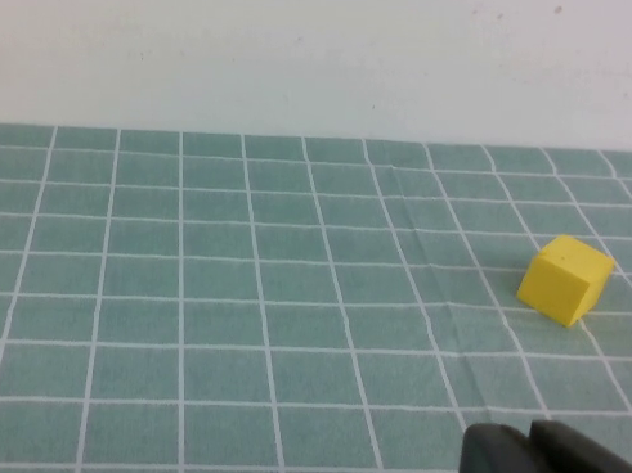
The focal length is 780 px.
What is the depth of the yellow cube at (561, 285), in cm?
46.8
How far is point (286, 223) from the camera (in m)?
0.539
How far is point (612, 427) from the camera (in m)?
0.413
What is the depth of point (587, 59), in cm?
61.8
